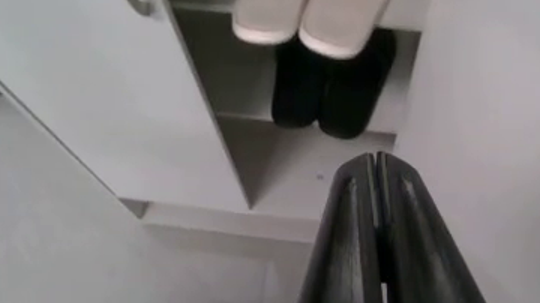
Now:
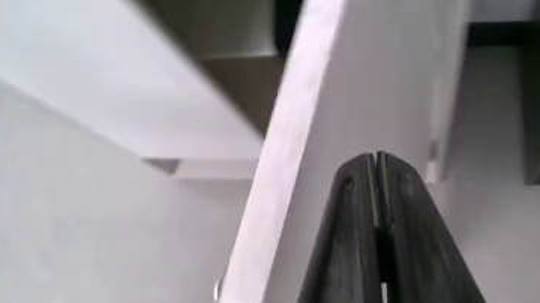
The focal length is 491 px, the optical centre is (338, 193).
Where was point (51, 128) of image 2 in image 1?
[22, 163]
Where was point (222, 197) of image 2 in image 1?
[186, 247]
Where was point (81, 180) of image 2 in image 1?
[44, 216]
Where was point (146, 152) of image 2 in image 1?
[122, 191]
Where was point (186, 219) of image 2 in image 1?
[147, 263]
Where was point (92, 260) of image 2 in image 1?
[41, 295]
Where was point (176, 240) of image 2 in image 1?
[133, 283]
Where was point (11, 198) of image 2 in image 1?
out of view
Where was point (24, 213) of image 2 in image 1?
out of view
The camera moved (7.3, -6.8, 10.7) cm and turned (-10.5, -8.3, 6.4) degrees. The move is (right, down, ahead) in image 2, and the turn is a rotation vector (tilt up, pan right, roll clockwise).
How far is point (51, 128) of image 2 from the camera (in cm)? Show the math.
In image 1: (22, 163)
Lens distortion: small
Without the rotation = (22, 163) rotated by (10.5, 8.3, -6.4) degrees = (103, 107)
Parallax in x = 103 - 51 = 52 px
Pixels from centre = 103 - 338 = -235 px
Depth = (focal length × move right - pixels from centre × move ahead) / parallax = (491 × 7.3 - (-235) × 10.7) / 52 = (3584.3 - (-2514.5)) / 52 = 6098.8 / 52 = 117.3 cm
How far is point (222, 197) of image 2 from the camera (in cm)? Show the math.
In image 1: (186, 247)
Lens distortion: small
Without the rotation = (186, 247) rotated by (10.5, 8.3, -6.4) degrees = (263, 169)
Parallax in x = 263 - 222 = 41 px
Pixels from centre = 263 - 338 = -75 px
Depth = (focal length × move right - pixels from centre × move ahead) / parallax = (491 × 7.3 - (-75) × 10.7) / 41 = (3584.3 - (-802.5)) / 41 = 4386.8 / 41 = 107.0 cm
